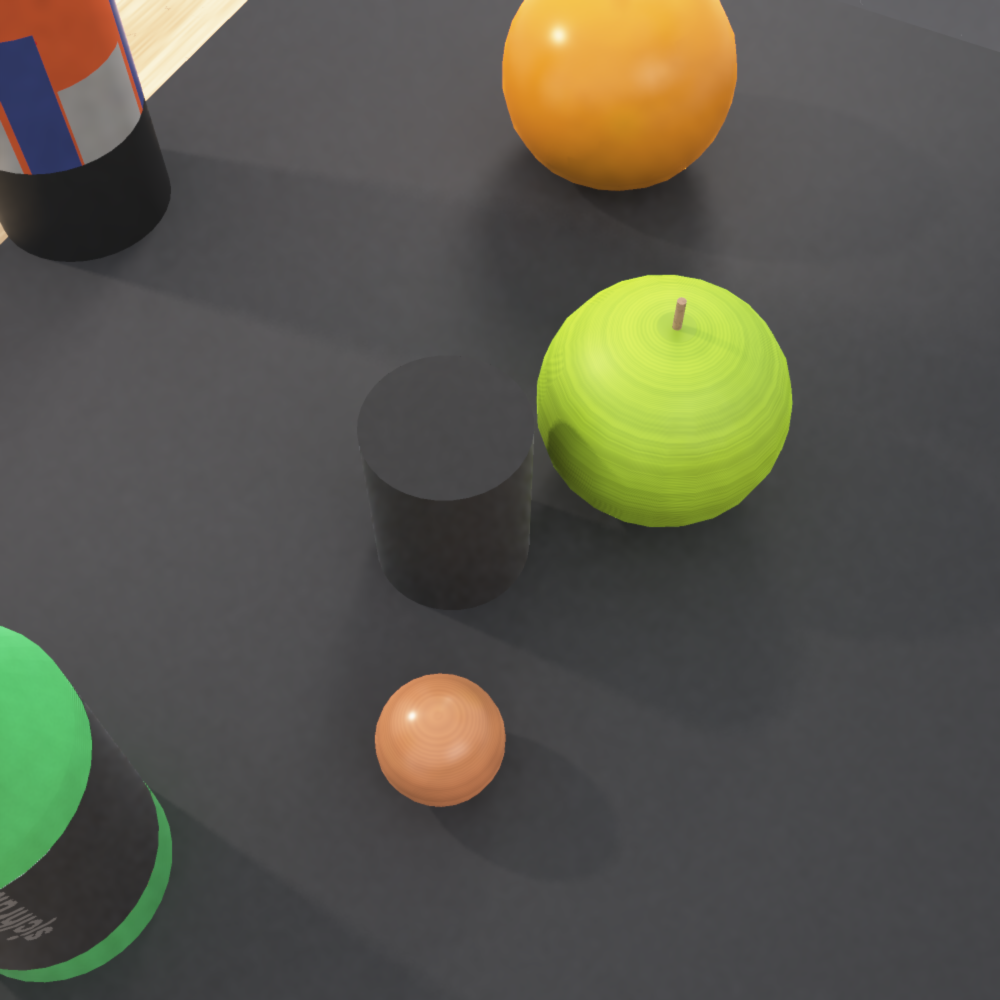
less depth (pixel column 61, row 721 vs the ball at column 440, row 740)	pixel column 61, row 721
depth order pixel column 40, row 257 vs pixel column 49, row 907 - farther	pixel column 40, row 257
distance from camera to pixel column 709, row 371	31 centimetres
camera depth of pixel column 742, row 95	46 centimetres
